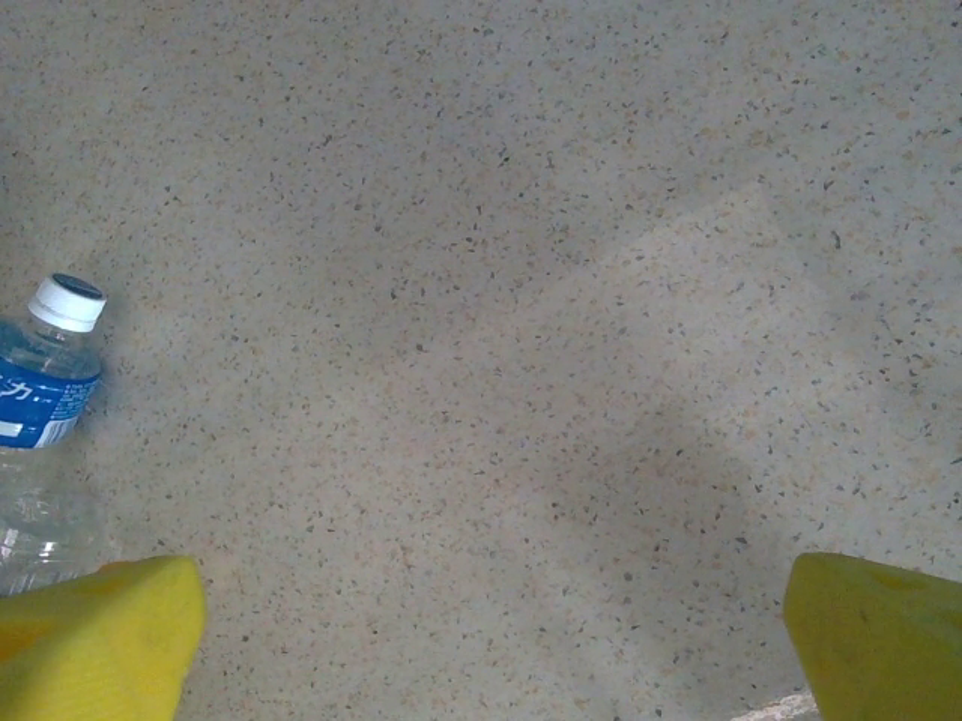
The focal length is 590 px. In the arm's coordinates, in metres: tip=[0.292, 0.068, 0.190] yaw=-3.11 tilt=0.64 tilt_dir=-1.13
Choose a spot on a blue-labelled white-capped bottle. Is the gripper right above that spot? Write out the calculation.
Blue-labelled white-capped bottle: at (48, 359)
Where the gripper would land: (604, 488)
Offset right in the image ≈ -0.284 m
Offset up in the image ≈ 0.066 m
Image right, in the arm's axes = (cos(yaw), sin(yaw)) = (cos(-3.11), sin(-3.11)) = (-1.000, -0.032)
Image up, in the arm's axes = (-sin(yaw), cos(yaw)) = (0.032, -1.000)
Move = offset right × image right + offset up × image up = -0.284 × (-1.000, -0.032) + 0.066 × (0.032, -1.000) = (0.286, -0.057) m
Target = tip + move = (0.292, 0.068) + (0.286, -0.057) = (0.578, 0.011) m
Distance to move = √(0.286² + (-0.057)²) = 0.292 m
Lined up (within 0.02 m)? 0.292 ≥ 0.02, so no
